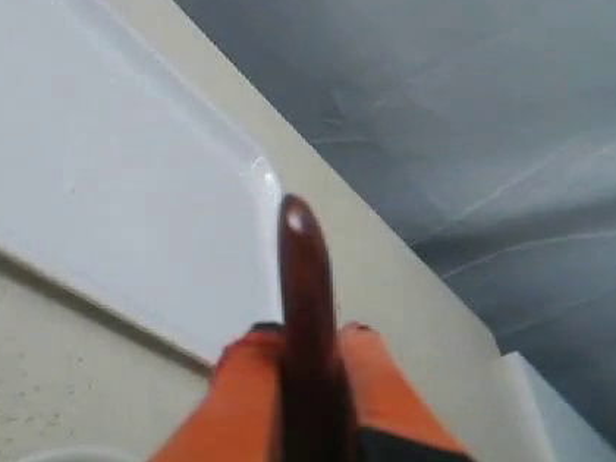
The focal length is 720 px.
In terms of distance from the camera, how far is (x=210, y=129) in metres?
0.460

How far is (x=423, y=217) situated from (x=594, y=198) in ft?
0.679

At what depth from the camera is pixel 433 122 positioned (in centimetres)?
77.1

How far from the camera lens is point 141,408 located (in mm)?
294

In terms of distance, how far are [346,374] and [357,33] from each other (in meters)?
0.620

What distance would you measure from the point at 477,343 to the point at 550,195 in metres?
0.198

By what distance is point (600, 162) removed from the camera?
2.726ft

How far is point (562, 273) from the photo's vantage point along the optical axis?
970 mm

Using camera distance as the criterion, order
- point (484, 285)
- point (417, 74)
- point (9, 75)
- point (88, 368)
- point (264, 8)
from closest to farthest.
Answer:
point (88, 368) → point (9, 75) → point (264, 8) → point (417, 74) → point (484, 285)

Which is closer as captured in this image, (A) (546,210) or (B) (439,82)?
(B) (439,82)

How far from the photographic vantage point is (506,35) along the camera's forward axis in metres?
0.699

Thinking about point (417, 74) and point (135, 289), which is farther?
point (417, 74)

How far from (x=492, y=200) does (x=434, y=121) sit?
15.0cm

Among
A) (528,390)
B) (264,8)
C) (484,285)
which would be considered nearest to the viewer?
(264,8)

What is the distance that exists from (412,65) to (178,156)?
0.374 meters

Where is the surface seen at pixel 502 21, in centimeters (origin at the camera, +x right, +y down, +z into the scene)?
(18.7, -20.2, 68.7)

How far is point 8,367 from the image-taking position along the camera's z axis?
24.6cm

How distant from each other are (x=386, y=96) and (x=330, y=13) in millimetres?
116

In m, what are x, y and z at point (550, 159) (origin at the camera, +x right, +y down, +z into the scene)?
(0.277, -0.082, 0.822)

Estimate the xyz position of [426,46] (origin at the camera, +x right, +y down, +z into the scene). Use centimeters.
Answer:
(11.6, -18.2, 70.0)

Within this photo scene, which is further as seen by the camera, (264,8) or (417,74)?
(417,74)

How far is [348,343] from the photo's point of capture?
108mm

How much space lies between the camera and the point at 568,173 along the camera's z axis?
841 millimetres
